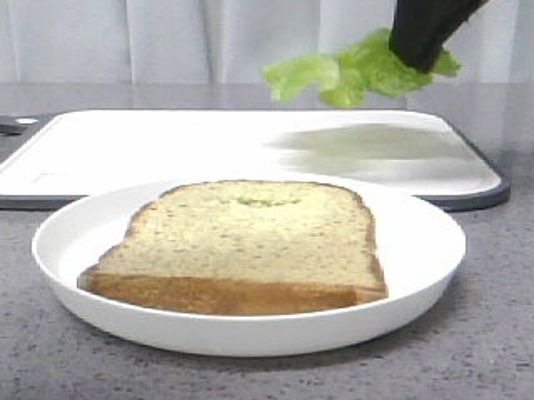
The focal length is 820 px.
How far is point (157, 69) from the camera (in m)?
0.837
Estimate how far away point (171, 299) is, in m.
0.307
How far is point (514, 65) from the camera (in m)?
0.852
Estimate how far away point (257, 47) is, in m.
0.836
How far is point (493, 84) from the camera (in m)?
0.853
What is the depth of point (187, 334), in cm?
28.1
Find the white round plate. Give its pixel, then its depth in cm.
(421, 252), 37.7 cm
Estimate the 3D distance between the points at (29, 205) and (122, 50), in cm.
43.7
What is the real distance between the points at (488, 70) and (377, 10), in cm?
13.6
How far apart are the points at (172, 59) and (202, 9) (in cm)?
6.0
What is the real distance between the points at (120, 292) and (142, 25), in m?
0.583
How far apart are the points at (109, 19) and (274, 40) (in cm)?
16.7
